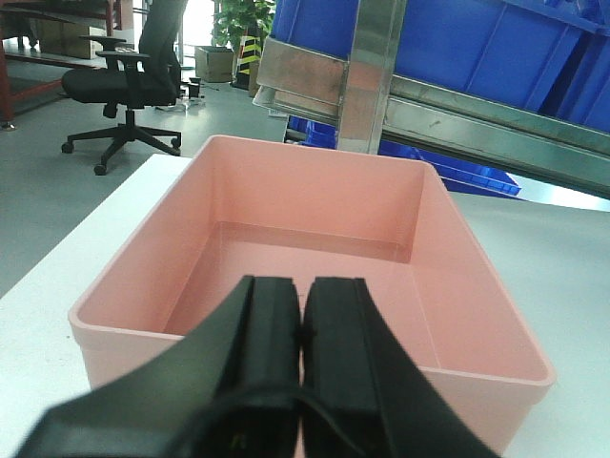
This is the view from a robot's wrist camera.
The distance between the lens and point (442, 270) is 39.4 cm.
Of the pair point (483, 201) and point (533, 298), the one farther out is point (483, 201).
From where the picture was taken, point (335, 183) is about 50.0 cm away.
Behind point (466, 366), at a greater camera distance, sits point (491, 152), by 40.5 cm.
